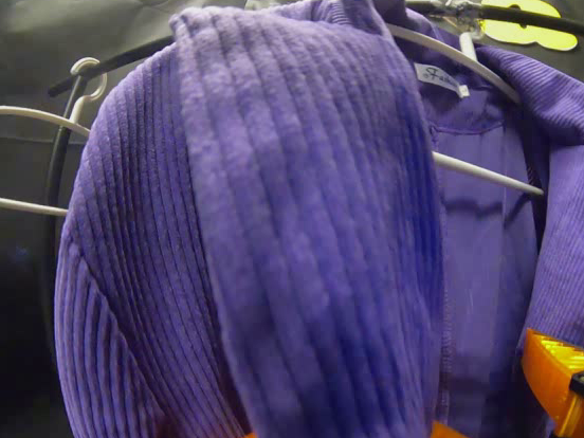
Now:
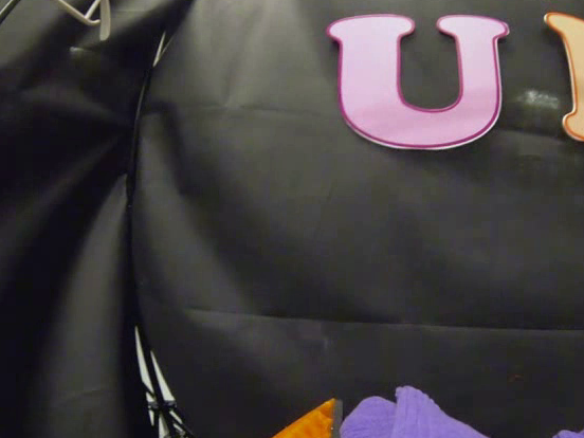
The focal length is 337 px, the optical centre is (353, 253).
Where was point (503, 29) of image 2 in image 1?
hidden
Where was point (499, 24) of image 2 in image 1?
hidden
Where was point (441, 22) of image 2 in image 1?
hidden
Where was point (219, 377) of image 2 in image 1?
out of view
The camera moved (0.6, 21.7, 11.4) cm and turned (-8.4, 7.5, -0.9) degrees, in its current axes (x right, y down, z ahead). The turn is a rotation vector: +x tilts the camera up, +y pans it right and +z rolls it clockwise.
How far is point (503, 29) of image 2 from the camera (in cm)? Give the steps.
In image 1: hidden, so can't triangulate
Depth by eye ≈ 41.4 cm
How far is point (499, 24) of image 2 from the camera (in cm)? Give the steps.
In image 1: hidden, so can't triangulate
Depth by eye ≈ 41.2 cm
